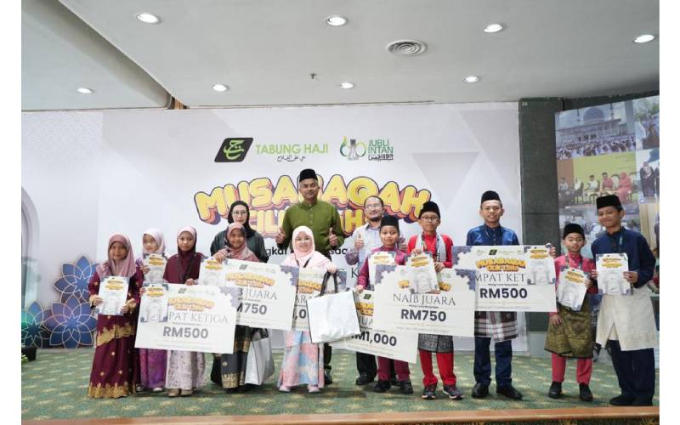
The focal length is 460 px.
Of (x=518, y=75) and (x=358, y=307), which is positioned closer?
(x=358, y=307)

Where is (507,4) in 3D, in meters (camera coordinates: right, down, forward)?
(1.37, -1.70, 3.79)

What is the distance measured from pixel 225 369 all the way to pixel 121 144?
12.5ft

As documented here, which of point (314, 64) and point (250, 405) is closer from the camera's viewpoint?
point (250, 405)

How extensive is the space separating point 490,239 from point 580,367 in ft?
4.07

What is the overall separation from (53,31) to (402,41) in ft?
10.8

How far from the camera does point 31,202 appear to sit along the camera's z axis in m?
6.17

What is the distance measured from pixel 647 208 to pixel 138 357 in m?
5.55

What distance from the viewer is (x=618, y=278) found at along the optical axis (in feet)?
11.1

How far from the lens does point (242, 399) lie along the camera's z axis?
3.63m

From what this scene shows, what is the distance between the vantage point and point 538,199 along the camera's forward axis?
19.0 feet

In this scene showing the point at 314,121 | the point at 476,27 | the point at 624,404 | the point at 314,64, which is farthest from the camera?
the point at 314,121

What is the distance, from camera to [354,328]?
137 inches

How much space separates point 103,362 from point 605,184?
5.59 m

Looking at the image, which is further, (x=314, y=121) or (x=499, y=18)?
(x=314, y=121)

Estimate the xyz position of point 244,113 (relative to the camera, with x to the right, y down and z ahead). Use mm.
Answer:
(-1276, -1322, 6172)

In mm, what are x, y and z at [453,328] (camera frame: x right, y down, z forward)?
(833, 852, 3396)

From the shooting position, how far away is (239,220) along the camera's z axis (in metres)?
4.79

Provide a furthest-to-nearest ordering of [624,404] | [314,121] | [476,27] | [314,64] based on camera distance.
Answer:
[314,121] → [314,64] → [476,27] → [624,404]

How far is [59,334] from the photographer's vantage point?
5953 millimetres

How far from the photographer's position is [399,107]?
20.0ft

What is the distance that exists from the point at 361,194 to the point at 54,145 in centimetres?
420

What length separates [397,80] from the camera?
211 inches
